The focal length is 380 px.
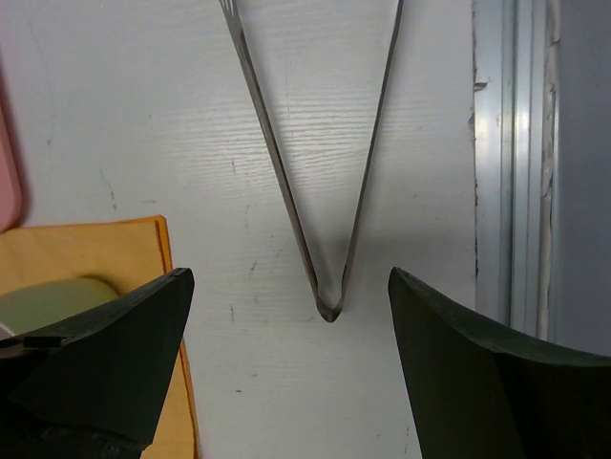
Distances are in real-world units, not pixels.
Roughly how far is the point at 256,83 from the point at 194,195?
9.6 cm

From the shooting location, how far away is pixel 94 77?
28.4 centimetres

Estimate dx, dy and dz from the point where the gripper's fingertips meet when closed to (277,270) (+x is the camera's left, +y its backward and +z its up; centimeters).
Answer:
(1.6, -14.1, -1.0)

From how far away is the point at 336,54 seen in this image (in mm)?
256

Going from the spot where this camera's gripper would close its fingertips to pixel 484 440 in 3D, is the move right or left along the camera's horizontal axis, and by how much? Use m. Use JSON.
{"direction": "right", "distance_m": 0.042}

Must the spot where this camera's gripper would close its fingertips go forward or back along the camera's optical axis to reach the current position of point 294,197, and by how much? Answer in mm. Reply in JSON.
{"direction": "forward", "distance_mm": 128}

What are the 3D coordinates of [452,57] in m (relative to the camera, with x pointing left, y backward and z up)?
(-0.098, -0.246, 0.118)

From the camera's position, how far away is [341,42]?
0.833ft

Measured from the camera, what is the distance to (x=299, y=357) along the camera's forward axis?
0.301m

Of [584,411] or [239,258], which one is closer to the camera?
[584,411]

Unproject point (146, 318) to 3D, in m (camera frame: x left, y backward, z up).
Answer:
(0.046, -0.107, -0.024)

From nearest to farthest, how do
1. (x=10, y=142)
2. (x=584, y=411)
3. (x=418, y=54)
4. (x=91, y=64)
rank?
1. (x=584, y=411)
2. (x=418, y=54)
3. (x=91, y=64)
4. (x=10, y=142)

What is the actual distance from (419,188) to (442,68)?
8.1 cm

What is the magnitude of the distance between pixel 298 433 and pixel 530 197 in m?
0.260

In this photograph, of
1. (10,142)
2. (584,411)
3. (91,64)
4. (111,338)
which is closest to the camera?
(584,411)

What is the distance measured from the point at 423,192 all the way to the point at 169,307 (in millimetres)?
197

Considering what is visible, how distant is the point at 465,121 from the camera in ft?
0.826

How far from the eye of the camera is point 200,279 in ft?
0.989

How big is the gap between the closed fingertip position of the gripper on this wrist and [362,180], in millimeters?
139

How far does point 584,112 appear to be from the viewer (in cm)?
24.1

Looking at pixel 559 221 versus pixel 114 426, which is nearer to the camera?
pixel 114 426

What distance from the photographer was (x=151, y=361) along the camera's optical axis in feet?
0.366

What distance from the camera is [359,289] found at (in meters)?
0.283

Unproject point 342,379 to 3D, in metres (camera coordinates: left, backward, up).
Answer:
(-0.029, -0.299, -0.115)

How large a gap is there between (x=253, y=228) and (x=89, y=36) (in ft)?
0.623

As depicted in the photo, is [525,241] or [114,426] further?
[525,241]

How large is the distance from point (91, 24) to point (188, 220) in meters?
0.162
